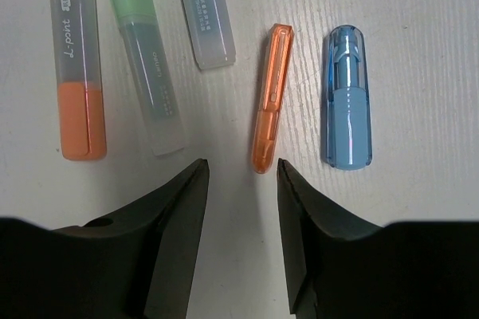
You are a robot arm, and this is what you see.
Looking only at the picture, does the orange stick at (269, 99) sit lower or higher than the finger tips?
higher
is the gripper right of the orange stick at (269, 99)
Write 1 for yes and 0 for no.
0
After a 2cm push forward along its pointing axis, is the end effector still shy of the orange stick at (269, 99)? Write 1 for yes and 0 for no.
1
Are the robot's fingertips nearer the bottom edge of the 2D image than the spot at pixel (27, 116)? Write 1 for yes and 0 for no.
1
